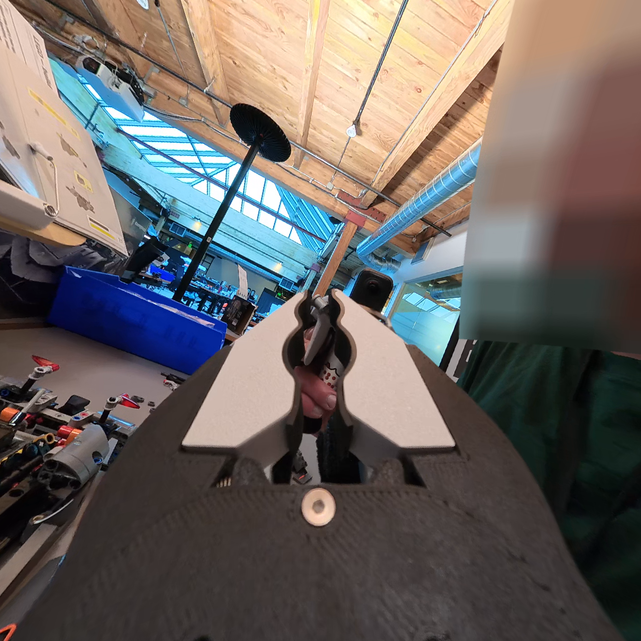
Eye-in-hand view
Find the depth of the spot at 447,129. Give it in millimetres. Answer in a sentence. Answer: The spot at 447,129 has a depth from the camera of 2829 millimetres.
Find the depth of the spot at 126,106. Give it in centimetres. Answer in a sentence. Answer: From the lens, the spot at 126,106 is about 361.1 centimetres away.
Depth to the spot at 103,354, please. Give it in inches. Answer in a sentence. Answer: Seen from the camera, the spot at 103,354 lies at a depth of 17.5 inches.
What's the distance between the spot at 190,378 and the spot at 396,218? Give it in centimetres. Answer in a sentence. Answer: Taking depth into account, the spot at 190,378 and the spot at 396,218 are 366.1 centimetres apart.
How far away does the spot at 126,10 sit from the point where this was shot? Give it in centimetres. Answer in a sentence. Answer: The distance between the lens and the spot at 126,10 is 324.0 centimetres.
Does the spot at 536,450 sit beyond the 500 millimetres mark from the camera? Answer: no
